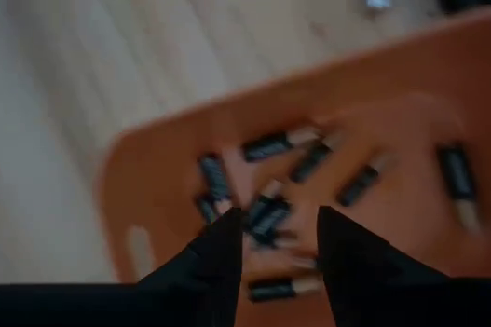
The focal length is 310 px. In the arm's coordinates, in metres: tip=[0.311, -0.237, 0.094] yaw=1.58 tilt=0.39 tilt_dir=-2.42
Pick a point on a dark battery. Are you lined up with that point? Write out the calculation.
Dark battery: pixel (288, 287)
Spot straight below the gripper: (296, 185)
Gap right in the picture ≈ -0.004 m
Gap up in the picture ≈ -0.066 m
Picture right, in the arm's axes = (cos(yaw), sin(yaw)) = (cos(1.58), sin(1.58)) = (-0.009, 1.000)
Picture up, in the arm's axes = (-sin(yaw), cos(yaw)) = (-1.000, -0.009)
Move = gap right * picture right + gap up * picture up = -0.004 * (-0.009, 1.000) + (-0.066) * (-1.000, -0.009) = (0.066, -0.003) m
Goal = tip + move = (0.311, -0.237) + (0.066, -0.003) = (0.377, -0.240) m
Distance to move = sqrt(0.066^2 + (-0.003)^2) = 0.066 m
Lined up (within 0.02 m)? 0.066 >= 0.02, so no
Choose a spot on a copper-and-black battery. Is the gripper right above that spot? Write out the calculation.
Copper-and-black battery: pixel (273, 143)
Spot straight below the gripper: (296, 185)
Gap right in the picture ≈ -0.013 m
Gap up in the picture ≈ 0.027 m
Picture right, in the arm's axes = (cos(yaw), sin(yaw)) = (cos(1.58), sin(1.58)) = (-0.009, 1.000)
Picture up, in the arm's axes = (-sin(yaw), cos(yaw)) = (-1.000, -0.009)
Move = gap right * picture right + gap up * picture up = -0.013 * (-0.009, 1.000) + 0.027 * (-1.000, -0.009) = (-0.027, -0.013) m
Goal = tip + move = (0.311, -0.237) + (-0.027, -0.013) = (0.284, -0.250) m
Distance to move = sqrt((-0.027)^2 + (-0.013)^2) = 0.030 m
Lined up (within 0.02 m)? 0.030 >= 0.02, so no
